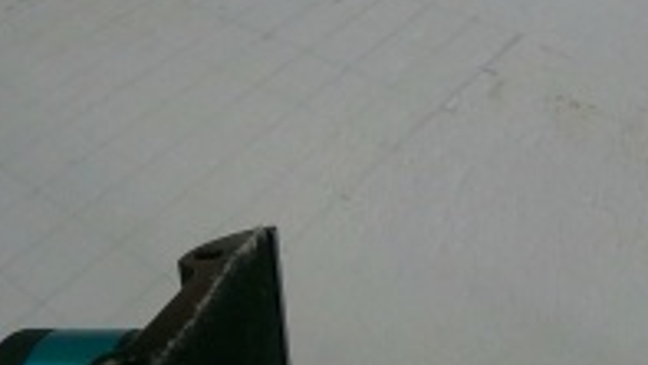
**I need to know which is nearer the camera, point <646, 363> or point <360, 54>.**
point <646, 363>

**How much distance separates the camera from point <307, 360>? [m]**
0.168 m

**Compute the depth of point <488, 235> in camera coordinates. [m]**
0.186 m

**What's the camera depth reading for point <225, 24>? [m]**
0.283 m

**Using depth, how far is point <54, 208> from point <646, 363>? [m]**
0.168 m

